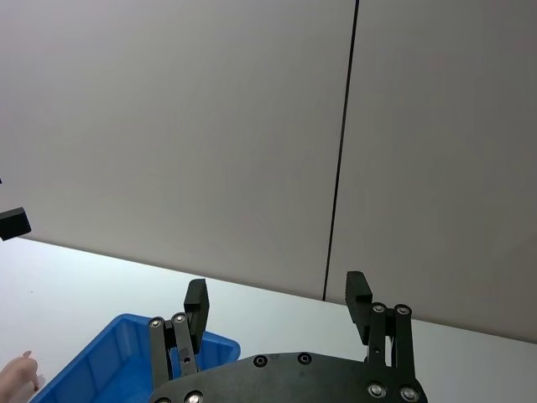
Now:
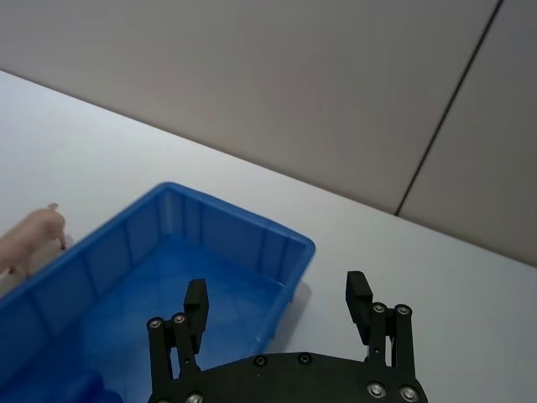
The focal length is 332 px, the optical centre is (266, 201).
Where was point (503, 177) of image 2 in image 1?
[386, 258]
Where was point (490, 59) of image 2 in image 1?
[346, 181]
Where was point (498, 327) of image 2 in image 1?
hidden
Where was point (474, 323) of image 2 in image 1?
hidden
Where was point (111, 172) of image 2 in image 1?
[77, 308]
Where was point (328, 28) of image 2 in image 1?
[234, 173]
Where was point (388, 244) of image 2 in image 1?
[314, 328]
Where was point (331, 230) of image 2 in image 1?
[266, 325]
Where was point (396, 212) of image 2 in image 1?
[323, 298]
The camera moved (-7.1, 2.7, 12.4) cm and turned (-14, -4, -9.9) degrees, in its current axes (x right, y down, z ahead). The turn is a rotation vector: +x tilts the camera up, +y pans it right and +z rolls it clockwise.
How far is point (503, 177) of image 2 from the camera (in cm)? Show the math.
Match in image 1: (386, 258)
Lens distortion: small
With the camera's turn undone = (386, 258) rotated by (14, 4, 9.9) degrees = (405, 199)
Shift in x = 405 − 503 = -98 px
Pixels from centre = 405 − 266 = 139 px
Depth = (focal length × move right − pixels from centre × move ahead) / shift = (332 × (-7.1) − 139 × 12.4) / (-98) = (-2357.2 − 1723.6) / (-98) = -4080.8 / (-98) = 41.6 cm
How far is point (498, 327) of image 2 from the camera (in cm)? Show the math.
Match in image 1: hidden, so can't triangulate
Depth ≈ 35.8 cm
